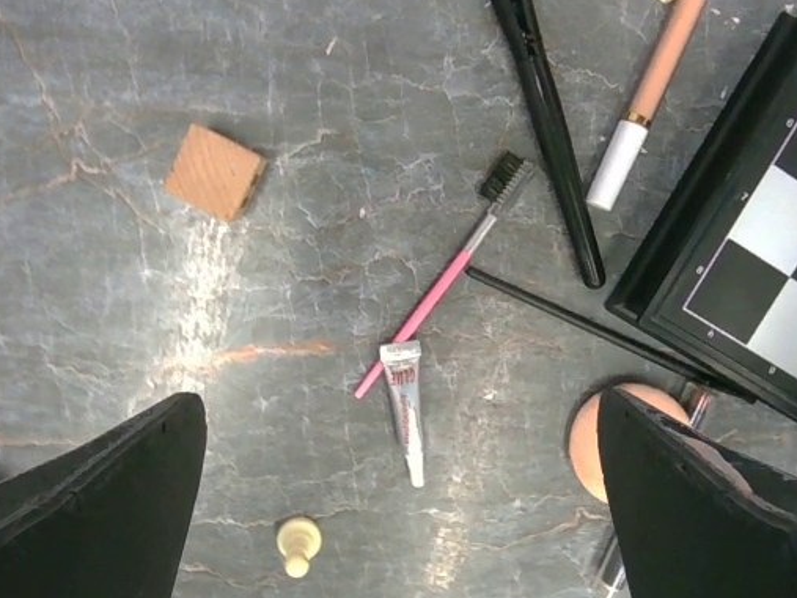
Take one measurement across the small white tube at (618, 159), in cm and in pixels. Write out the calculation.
True size ~ 4.0 cm
Opposite edges: (597, 207), (635, 124)
Apparent size = sqrt((635 - 597)**2 + (207 - 124)**2) = 91 px
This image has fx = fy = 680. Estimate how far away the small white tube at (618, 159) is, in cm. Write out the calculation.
Depth = focal length * true size / apparent size = 680 * 4.0 / 91 = 29.9 cm
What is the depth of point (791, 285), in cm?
29.7
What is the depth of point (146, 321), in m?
0.307
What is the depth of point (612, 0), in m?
0.301
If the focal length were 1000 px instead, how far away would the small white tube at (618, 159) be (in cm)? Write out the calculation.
Depth = focal length * true size / apparent size = 1000 * 4.0 / 91 = 44.0 cm
